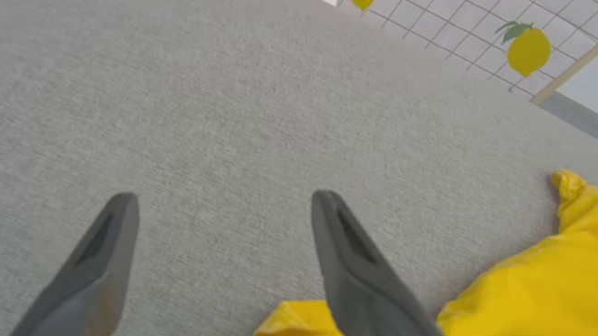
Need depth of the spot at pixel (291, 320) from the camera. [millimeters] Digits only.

189

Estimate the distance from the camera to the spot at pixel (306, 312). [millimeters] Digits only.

193

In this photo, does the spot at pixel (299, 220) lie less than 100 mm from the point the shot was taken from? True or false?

False.

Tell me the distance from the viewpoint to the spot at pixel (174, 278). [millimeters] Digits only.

200

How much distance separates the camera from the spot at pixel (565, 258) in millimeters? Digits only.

279

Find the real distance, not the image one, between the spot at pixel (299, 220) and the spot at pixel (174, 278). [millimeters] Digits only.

78

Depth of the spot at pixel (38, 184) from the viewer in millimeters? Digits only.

197

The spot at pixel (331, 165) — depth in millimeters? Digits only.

281

